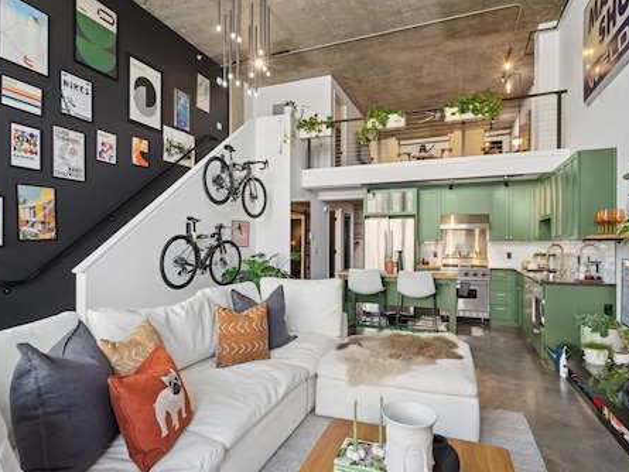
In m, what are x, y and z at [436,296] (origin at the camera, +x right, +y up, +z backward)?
(1.66, -0.82, -5.14)

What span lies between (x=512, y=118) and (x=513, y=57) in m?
3.08

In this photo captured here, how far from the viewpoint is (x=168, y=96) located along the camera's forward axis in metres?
5.23

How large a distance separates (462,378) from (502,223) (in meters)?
4.51

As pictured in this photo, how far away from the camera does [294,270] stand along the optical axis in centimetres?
680

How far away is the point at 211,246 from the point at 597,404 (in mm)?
4179

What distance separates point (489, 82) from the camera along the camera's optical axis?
24.1 ft

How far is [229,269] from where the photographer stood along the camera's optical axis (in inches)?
205

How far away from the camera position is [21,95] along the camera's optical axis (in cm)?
330

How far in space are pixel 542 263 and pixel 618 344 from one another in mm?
2778

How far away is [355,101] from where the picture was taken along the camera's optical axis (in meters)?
8.63

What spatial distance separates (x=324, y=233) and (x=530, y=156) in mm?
3772

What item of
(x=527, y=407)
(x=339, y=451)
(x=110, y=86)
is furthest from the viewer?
(x=110, y=86)

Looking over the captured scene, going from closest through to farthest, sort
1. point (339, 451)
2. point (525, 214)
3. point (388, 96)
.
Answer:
point (339, 451) < point (525, 214) < point (388, 96)

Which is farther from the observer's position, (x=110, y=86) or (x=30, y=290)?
(x=110, y=86)

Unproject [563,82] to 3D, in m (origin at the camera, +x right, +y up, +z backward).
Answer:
(3.53, 2.19, -5.37)

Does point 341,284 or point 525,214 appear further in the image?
point 525,214

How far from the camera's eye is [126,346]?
1853 mm

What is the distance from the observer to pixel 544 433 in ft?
8.97

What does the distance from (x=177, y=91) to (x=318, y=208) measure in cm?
328

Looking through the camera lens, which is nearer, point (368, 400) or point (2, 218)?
point (368, 400)

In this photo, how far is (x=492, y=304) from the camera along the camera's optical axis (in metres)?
6.18

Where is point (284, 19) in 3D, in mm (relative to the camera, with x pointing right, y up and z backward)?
(-438, 3134, -5268)
